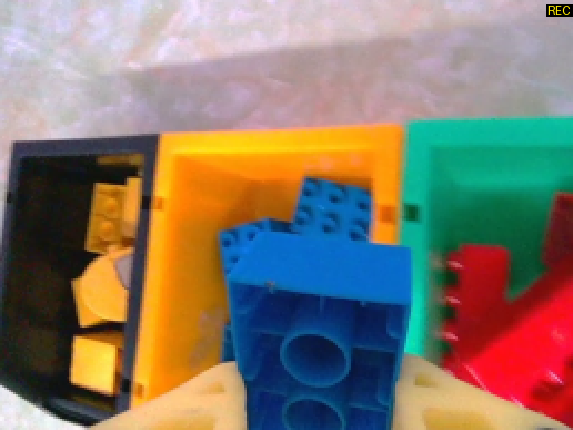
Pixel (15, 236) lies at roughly 27.2 cm from the camera.
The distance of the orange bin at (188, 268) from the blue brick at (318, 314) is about 16.2 cm.
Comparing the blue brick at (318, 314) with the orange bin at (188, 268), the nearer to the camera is the blue brick.
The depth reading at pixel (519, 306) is 16.4 cm.
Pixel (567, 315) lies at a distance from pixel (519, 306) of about 1.9 cm.
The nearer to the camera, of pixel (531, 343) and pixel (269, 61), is pixel (531, 343).
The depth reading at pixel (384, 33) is 25.3 cm.
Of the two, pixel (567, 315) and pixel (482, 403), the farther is pixel (567, 315).
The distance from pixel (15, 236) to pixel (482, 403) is 28.2 cm.
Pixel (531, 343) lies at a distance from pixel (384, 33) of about 18.6 cm.
